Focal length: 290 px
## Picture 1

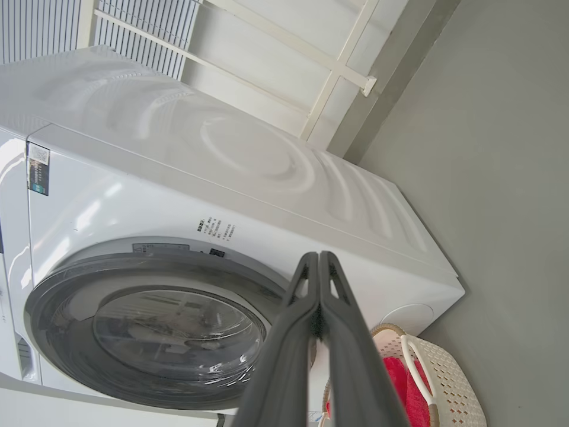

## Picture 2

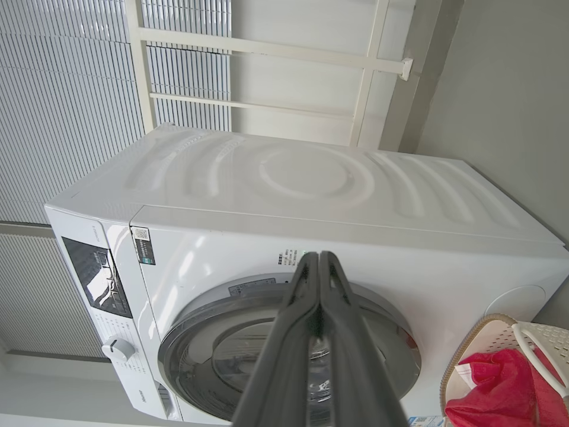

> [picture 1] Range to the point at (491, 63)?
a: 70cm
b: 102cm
a
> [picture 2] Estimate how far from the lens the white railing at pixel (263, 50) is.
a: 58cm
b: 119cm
b
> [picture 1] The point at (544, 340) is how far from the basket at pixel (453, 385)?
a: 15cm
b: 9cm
a
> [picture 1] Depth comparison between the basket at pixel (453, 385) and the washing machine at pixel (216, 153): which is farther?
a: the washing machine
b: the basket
a
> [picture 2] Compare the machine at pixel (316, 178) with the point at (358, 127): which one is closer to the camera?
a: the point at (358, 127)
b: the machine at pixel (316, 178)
b
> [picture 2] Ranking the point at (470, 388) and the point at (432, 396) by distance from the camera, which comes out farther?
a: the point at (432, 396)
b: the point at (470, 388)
a
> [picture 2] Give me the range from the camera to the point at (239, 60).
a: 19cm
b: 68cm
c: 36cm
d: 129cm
d
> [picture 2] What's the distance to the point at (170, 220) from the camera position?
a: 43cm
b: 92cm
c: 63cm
a
